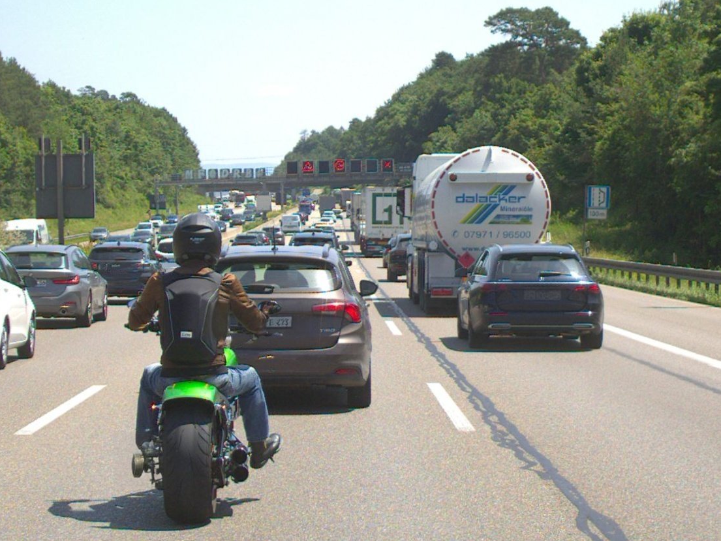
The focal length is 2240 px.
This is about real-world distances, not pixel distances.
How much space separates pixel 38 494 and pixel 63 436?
13.1ft

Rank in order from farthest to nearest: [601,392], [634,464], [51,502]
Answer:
[601,392]
[634,464]
[51,502]

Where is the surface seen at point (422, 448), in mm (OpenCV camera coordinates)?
(457, 1307, 16514)

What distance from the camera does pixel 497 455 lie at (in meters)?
15.9

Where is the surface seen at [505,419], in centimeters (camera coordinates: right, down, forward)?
(123, 126, 1906)

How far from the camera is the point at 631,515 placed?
12.5 meters

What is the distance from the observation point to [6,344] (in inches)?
1008

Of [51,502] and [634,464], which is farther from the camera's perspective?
[634,464]

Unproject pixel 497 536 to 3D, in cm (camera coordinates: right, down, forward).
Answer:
(71, 136, 1152)

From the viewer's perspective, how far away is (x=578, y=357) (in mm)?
28697

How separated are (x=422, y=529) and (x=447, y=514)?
2.51 ft

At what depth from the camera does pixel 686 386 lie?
23.5m

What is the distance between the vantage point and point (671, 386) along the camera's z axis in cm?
2358

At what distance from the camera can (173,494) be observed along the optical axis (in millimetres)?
11468

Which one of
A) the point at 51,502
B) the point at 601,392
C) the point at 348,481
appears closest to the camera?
the point at 51,502

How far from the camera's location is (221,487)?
1134 cm

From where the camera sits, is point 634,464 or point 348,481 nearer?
point 348,481

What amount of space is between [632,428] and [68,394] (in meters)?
6.25

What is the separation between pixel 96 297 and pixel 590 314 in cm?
1083

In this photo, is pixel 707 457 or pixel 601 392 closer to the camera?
pixel 707 457

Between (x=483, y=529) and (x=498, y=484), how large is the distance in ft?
7.43

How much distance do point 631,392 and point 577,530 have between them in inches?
422

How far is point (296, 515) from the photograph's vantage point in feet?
40.8
